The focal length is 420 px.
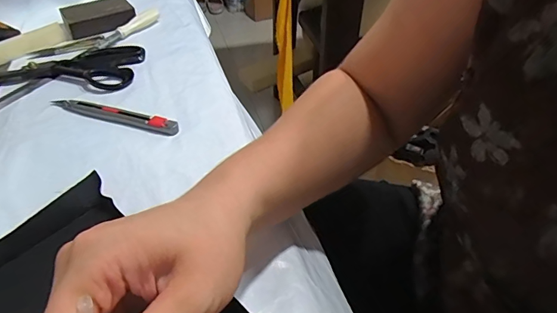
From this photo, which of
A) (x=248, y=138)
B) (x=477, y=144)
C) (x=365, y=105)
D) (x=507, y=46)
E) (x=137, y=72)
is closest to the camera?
(x=507, y=46)

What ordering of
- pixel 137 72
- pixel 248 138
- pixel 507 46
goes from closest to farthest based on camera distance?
pixel 507 46 < pixel 248 138 < pixel 137 72

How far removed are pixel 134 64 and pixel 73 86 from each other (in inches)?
3.19

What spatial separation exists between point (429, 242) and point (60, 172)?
1.198 ft

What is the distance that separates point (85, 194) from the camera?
0.296 metres

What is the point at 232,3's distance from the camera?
250.3 centimetres

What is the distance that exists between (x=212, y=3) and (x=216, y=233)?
2.557m

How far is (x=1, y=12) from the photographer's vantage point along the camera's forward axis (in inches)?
24.52

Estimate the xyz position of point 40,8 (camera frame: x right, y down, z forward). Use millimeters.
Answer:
(-391, -244, 669)

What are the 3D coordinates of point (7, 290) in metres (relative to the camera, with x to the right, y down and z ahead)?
(-0.168, 0.083, 0.244)

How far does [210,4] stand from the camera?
2.527 meters

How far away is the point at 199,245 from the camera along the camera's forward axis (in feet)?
0.601

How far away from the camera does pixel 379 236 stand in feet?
1.441

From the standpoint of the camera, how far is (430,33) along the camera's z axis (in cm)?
31.3

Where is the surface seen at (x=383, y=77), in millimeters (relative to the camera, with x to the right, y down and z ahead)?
(81, -61, 340)

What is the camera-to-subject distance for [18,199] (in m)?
0.337

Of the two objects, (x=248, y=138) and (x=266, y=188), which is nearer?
(x=266, y=188)

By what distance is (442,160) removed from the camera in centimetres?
29.5

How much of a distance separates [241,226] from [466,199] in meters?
0.154

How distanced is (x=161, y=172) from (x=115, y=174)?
0.136 ft

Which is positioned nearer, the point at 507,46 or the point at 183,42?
the point at 507,46

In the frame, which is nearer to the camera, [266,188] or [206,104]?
[266,188]

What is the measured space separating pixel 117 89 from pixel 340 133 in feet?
0.937
